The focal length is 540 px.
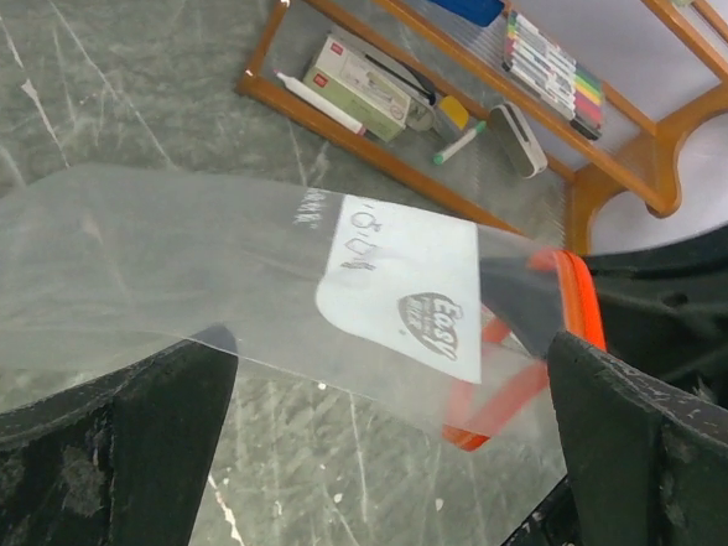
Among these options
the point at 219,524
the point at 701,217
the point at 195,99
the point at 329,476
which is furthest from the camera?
the point at 701,217

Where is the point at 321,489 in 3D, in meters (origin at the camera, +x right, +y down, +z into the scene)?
(-0.035, 0.180, 0.448)

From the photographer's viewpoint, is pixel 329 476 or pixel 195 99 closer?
pixel 329 476

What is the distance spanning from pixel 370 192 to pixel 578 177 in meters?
0.365

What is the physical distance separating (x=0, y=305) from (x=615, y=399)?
412mm

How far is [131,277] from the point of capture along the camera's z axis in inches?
16.48

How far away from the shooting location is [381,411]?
50.4 centimetres

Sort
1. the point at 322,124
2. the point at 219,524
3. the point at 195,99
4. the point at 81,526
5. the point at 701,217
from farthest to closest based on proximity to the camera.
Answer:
the point at 701,217 > the point at 322,124 > the point at 195,99 > the point at 219,524 > the point at 81,526

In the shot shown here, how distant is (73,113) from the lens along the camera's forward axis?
17.97 inches

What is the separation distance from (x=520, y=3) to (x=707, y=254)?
2.281ft

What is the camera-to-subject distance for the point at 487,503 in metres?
0.526

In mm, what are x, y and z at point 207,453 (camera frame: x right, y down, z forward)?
(-38, 44, 133)

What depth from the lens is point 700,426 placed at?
7.5 cm

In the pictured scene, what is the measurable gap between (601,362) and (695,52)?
20.10 inches

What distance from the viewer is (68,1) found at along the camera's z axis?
488 mm

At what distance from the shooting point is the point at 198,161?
49.9 cm

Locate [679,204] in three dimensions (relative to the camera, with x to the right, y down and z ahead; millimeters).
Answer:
(375, -81, 603)

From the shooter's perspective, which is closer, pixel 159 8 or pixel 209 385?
pixel 209 385

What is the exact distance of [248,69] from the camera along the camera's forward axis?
514 mm

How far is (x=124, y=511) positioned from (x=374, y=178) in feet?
1.733

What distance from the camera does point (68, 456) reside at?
3.20 inches

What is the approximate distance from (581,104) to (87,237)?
49.6cm

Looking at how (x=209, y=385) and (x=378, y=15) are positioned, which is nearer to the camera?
(x=209, y=385)
